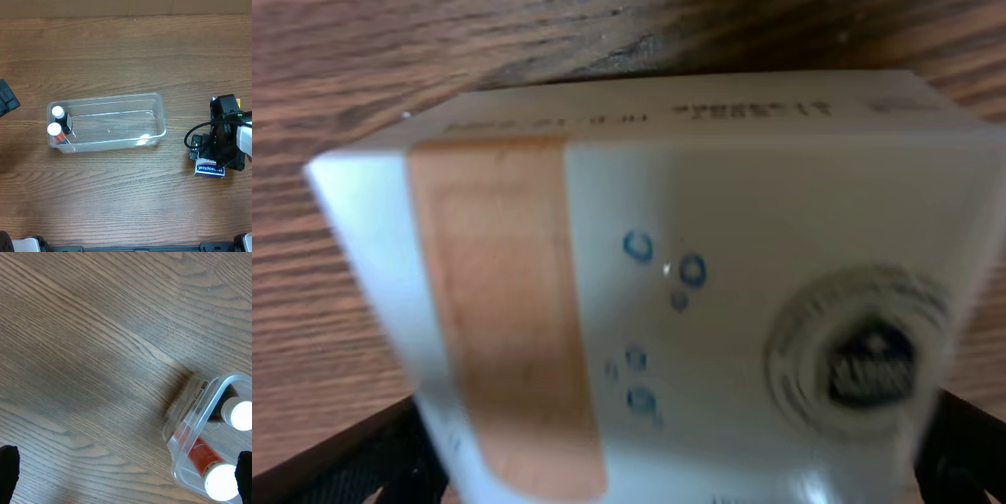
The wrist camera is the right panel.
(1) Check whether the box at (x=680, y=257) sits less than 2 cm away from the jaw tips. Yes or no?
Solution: No
